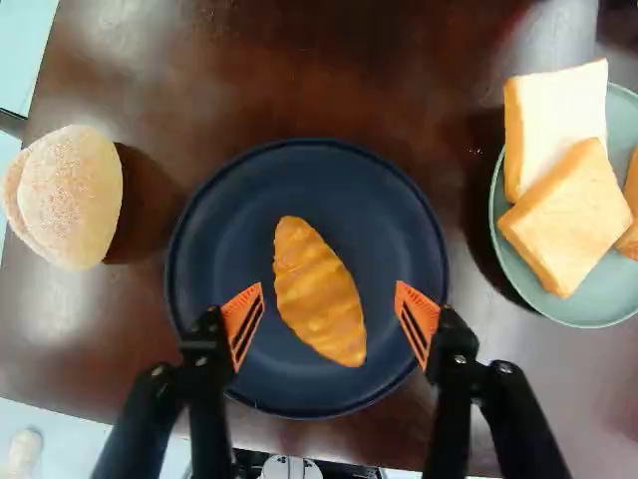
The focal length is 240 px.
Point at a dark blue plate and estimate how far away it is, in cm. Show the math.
Location: (366, 209)
Edge pixels: (245, 404), (362, 150)
Apparent span = √((362 - 245)² + (404 - 150)²) = 280 px
Actual span ≈ 25.7 cm
Distance from the camera = focal length · actual span / apparent span = 240 · 25.7 / 280 = 22.0 cm
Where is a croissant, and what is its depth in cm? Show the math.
Location: (317, 296)
Edge pixels: (306, 222), (327, 357)
Apparent span = √((327 - 306)² + (357 - 222)²) = 137 px
Actual span ≈ 11.6 cm
Distance from the camera = focal length · actual span / apparent span = 240 · 11.6 / 137 = 20.3 cm
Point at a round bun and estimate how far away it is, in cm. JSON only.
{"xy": [63, 182], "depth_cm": 15.9}
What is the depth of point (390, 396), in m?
0.247
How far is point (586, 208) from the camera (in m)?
0.217
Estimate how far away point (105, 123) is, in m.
0.207
